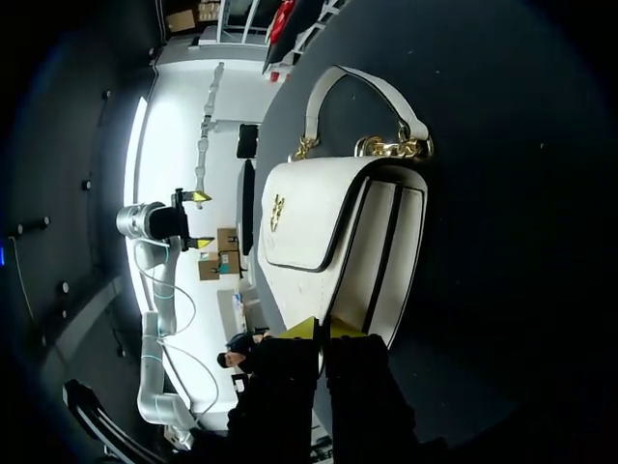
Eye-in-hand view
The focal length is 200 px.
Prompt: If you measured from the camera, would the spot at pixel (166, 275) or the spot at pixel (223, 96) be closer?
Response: It looks like the spot at pixel (166, 275) is nearer.

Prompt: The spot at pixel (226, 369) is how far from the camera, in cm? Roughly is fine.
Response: Depth: 295 centimetres.

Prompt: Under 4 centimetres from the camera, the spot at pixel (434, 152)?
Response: nope

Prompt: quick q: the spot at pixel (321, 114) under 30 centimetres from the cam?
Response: yep

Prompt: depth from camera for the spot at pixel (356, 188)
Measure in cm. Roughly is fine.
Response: Close to 9 centimetres.

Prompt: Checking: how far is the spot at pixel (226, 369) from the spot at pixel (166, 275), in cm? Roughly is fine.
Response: Roughly 353 centimetres.

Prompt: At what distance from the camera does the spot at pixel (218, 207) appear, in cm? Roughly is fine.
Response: 256 centimetres from the camera.

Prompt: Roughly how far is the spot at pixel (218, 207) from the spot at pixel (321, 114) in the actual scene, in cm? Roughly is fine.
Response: They're about 275 centimetres apart.

